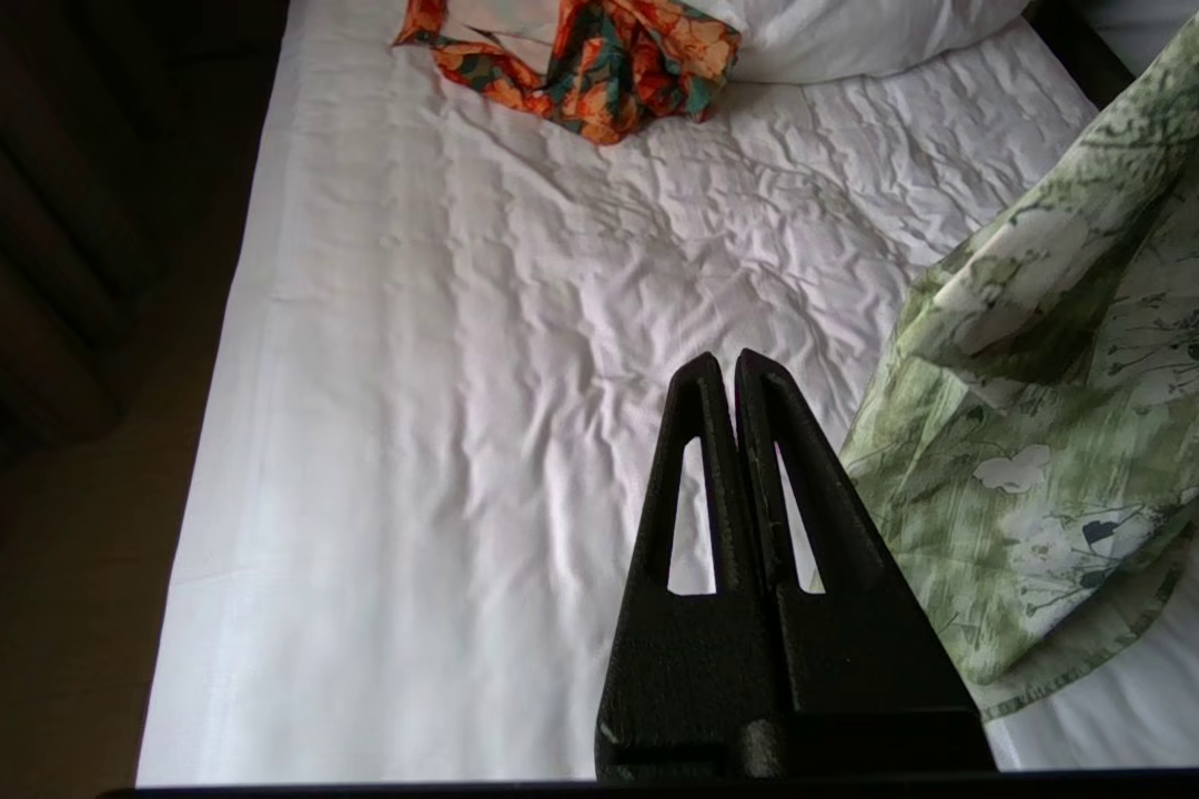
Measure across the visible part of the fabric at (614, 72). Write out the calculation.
Physical size ≈ 36.9 cm
Opposite edges: (441, 72), (727, 72)
Apparent size = 727 − 441 = 286 px
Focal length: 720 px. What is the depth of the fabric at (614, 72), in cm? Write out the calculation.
Depth = focal length × physical size ÷ apparent size = 720 × 36.9 ÷ 286 = 92.9 cm
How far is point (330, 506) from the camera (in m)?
0.594
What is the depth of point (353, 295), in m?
0.721
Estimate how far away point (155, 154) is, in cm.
158.8
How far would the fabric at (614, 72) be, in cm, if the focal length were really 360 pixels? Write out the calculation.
Depth = focal length × physical size ÷ apparent size = 360 × 36.9 ÷ 286 = 46.4 cm
